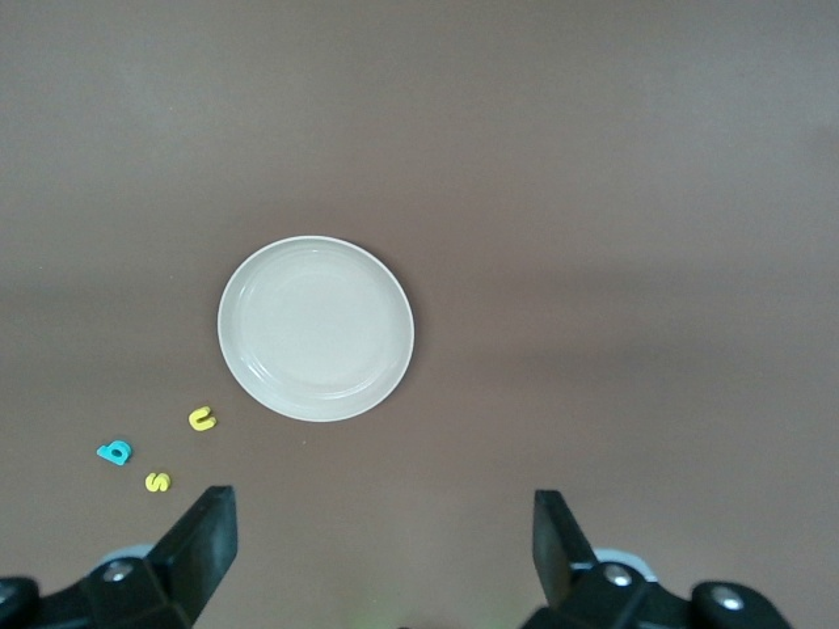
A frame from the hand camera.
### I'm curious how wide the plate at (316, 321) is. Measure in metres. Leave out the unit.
0.198

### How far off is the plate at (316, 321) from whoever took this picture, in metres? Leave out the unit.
0.532

